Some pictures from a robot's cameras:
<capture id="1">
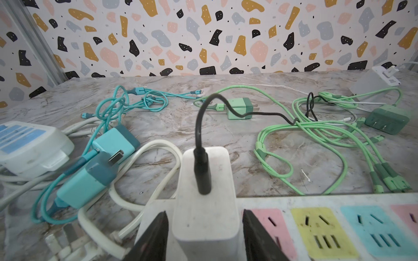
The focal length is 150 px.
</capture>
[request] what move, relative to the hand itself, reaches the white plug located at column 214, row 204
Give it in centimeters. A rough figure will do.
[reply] Using the gripper's own axes, the move from the fingertips to the white plug located at column 214, row 204 is 0 centimetres to the right, 3 centimetres up and 1 centimetre back.
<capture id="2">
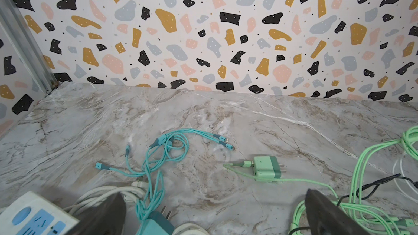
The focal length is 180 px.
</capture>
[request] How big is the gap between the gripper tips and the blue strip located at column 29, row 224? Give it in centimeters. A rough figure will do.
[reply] The blue strip located at column 29, row 224 lies roughly 30 centimetres from the fingertips.
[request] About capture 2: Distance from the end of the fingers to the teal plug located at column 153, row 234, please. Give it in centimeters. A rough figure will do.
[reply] The Euclidean distance from the gripper fingertips to the teal plug located at column 153, row 234 is 21 centimetres.
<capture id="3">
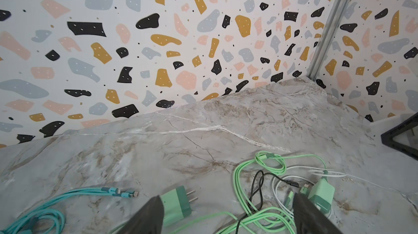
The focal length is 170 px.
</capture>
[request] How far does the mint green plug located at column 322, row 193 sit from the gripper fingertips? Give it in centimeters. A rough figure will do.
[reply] The Euclidean distance from the gripper fingertips to the mint green plug located at column 322, row 193 is 25 centimetres.
